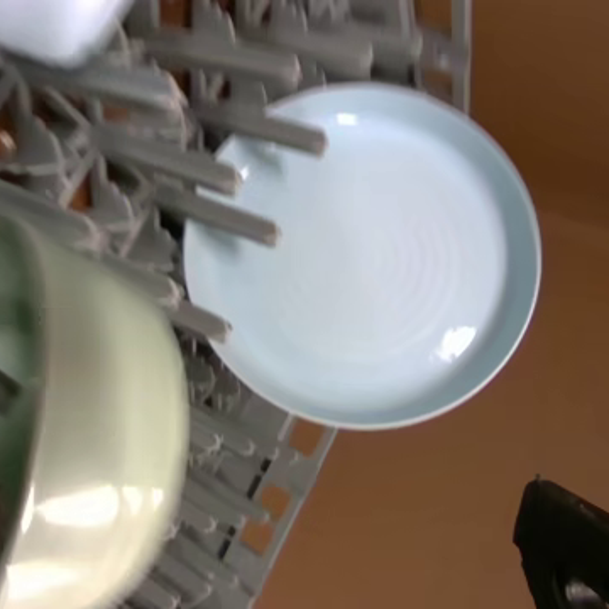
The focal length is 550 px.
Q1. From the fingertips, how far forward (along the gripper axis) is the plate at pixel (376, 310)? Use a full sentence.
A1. Counting only the direction the gripper points, the plate at pixel (376, 310) is ahead of the jaw tips by 8.1 inches.

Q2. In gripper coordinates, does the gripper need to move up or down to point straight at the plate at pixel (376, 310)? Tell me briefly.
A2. Move the gripper down.

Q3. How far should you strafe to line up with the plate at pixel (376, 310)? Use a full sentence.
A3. For the fingers to line up with the plate at pixel (376, 310), the hand should shift 2.6 inches right.

